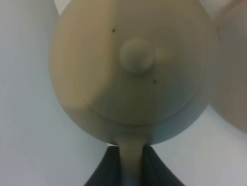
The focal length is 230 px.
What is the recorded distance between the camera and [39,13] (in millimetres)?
305

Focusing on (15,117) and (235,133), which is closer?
(235,133)

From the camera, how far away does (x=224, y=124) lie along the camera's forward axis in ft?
0.70

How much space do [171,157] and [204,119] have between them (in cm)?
7.5

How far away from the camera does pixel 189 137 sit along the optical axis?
245 millimetres

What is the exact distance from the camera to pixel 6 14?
0.30m

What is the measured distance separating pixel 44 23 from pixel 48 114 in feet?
0.41

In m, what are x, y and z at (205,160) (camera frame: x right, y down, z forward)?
(0.085, 0.071, 0.246)

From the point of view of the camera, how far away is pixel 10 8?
11.69 inches

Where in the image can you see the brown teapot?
(135, 66)

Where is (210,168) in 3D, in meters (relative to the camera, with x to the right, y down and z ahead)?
(0.090, 0.080, 0.246)

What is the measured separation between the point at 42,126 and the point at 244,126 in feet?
0.85

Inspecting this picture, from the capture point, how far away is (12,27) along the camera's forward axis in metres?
0.30

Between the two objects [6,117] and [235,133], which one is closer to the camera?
[235,133]

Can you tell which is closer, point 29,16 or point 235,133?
point 235,133

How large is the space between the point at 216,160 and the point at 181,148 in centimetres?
3.7

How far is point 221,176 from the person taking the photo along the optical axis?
0.24 meters

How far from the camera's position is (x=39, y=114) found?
1.100ft
